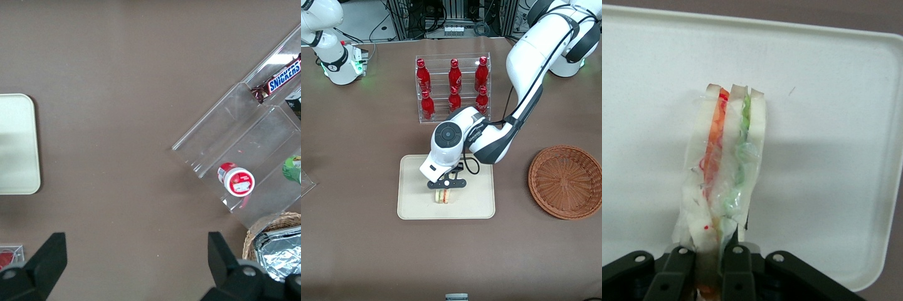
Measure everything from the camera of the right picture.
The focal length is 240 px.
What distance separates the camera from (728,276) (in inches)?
3.56

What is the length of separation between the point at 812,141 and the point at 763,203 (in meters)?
0.08

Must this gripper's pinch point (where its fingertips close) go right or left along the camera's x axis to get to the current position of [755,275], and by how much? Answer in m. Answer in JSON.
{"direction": "right", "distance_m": 0.025}

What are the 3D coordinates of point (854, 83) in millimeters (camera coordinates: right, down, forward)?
(97, -65, 240)

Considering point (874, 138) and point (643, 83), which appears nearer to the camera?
point (643, 83)

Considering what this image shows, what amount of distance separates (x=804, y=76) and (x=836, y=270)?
21.1 centimetres

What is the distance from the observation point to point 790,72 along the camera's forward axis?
0.750 feet

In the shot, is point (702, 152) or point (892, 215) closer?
point (702, 152)

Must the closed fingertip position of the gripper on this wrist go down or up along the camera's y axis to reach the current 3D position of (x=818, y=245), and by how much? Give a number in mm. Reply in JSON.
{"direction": "down", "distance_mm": 47}

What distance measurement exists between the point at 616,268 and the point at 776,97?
184 mm

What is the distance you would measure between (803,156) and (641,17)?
192 mm

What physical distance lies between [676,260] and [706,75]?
0.525 feet

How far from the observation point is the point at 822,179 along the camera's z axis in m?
0.25

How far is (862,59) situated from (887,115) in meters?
0.06

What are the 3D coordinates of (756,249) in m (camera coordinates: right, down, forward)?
(0.002, 0.052, 0.126)

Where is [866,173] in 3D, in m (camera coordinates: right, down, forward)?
(0.118, 0.024, 0.259)

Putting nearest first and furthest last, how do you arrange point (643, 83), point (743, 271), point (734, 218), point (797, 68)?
point (743, 271) < point (734, 218) < point (643, 83) < point (797, 68)

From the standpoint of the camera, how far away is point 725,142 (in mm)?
139

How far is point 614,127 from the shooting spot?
210mm

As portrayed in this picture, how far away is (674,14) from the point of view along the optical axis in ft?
0.66

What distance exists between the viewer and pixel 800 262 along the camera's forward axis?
10.8cm

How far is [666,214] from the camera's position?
0.758 feet

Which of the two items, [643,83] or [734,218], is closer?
[734,218]

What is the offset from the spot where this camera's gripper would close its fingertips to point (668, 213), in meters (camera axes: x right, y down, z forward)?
(-0.058, 0.006, 0.070)

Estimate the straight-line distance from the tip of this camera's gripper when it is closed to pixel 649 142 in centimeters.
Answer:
11.0

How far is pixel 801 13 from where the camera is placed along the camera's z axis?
0.22 meters

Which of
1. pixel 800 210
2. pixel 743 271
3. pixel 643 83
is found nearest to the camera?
pixel 743 271
